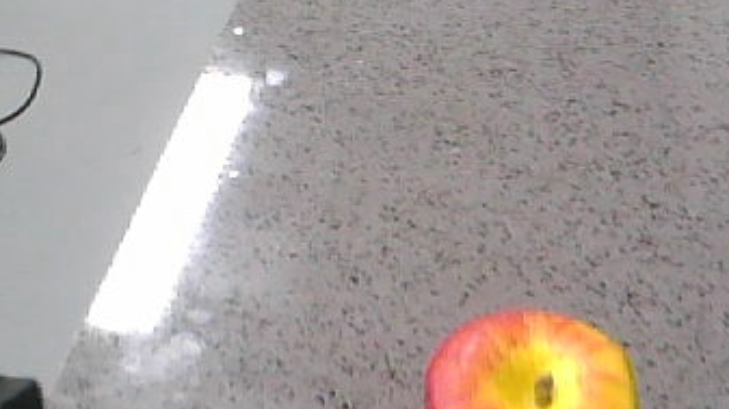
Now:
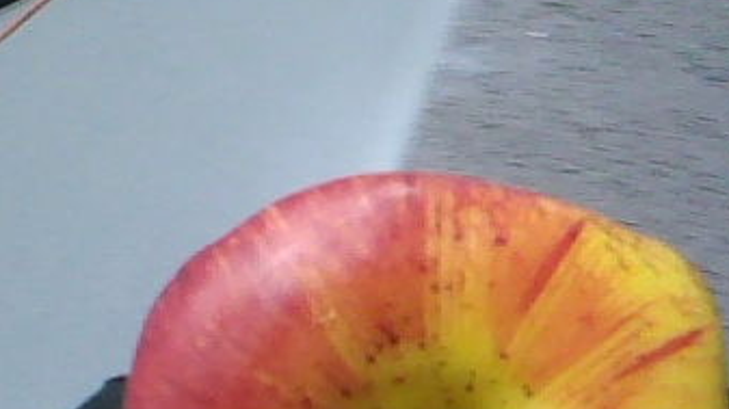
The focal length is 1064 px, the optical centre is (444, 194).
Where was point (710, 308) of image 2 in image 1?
moved
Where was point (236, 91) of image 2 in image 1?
[2, 354]
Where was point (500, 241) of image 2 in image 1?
moved
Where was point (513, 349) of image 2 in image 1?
moved
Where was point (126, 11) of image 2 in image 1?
out of view
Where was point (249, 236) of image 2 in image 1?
moved
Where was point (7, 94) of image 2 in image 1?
out of view
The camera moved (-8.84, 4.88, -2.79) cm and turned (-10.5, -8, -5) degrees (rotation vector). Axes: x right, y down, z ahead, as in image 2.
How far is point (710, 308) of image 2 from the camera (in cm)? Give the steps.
Same point in image 1: it moved, so can't triangulate
Depth by eye: about 11.1 cm
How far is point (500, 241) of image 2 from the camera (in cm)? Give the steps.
Same point in image 1: it moved, so can't triangulate
Depth by eye: about 10.7 cm
